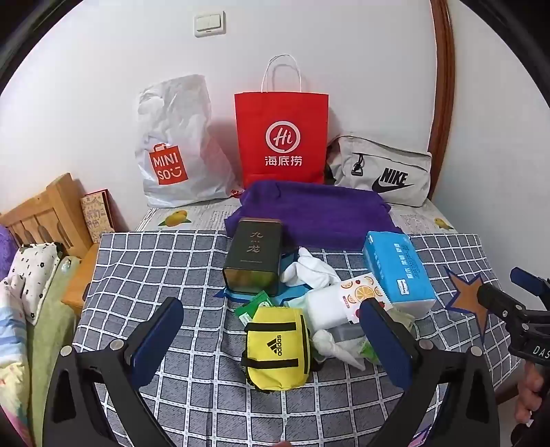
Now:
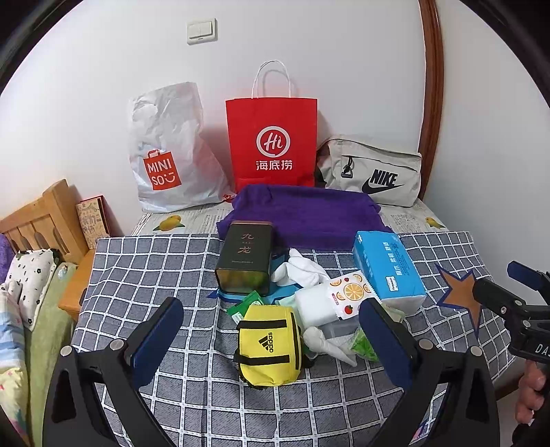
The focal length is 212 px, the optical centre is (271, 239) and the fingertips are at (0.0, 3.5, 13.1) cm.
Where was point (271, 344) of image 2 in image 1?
[279, 348]
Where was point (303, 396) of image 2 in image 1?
[310, 400]
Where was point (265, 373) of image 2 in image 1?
[273, 377]
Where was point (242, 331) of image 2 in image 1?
[250, 334]
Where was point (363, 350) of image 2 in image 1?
[372, 354]
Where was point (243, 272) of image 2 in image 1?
[252, 272]
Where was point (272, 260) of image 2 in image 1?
[281, 260]
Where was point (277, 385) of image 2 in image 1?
[285, 389]
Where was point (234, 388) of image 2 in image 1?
[240, 391]
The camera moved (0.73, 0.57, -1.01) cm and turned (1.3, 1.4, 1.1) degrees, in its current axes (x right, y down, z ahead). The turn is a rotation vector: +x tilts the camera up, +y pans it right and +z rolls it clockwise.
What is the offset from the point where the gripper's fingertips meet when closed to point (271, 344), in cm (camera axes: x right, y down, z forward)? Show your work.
In image 1: (279, 348)
Lens distortion: small
Without the rotation = (279, 348) rotated by (-1.3, -1.4, -1.1) degrees = (276, 354)
Parallax in y = 354 - 344 = 10 px
Pixels from centre = 354 - 239 = 115 px
Depth = (focal length · move down - pixels from centre · move ahead) / parallax = (212 · 0.57 - 115 · (-1.01)) / 10 = (120.84 - (-116.15)) / 10 = 236.99 / 10 = 23.7 cm
Right of the camera ≈ -0.1 cm
Down from the camera ≈ 13.0 cm
From the fingertips = (right, down, depth) - fingertips = (-0.1, 13.0, 23.7) - (0.0, 3.5, 13.1) = (-0.1, 9.5, 10.6) cm
If I closed now, would that point be between the fingertips? no
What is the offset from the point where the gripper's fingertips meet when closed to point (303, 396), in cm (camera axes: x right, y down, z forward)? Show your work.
In image 1: (310, 400)
Lens distortion: too large to triangulate
Depth by eye ≈ 20.3 cm
Right of the camera ≈ 3.9 cm
Down from the camera ≈ 19.2 cm
From the fingertips = (right, down, depth) - fingertips = (3.9, 19.2, 20.3) - (0.0, 3.5, 13.1) = (3.9, 15.7, 7.2) cm
If I closed now, would that point be between the fingertips? no
